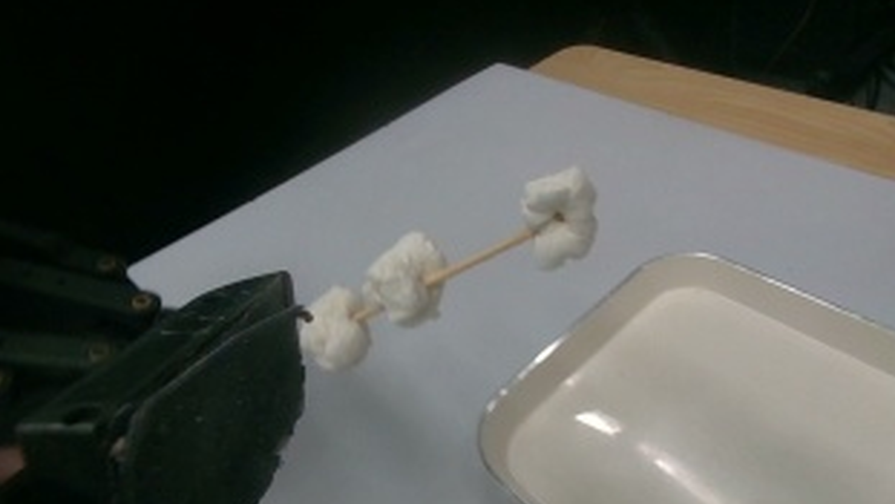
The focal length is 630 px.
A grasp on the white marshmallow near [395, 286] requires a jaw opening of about 2.0 cm.
